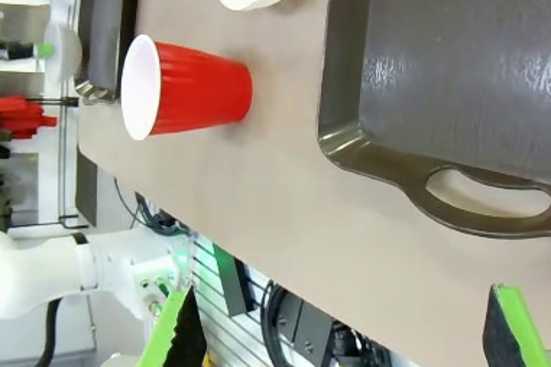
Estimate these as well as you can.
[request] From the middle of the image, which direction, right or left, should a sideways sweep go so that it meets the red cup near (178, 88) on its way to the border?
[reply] left
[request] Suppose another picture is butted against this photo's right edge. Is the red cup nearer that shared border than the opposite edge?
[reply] no
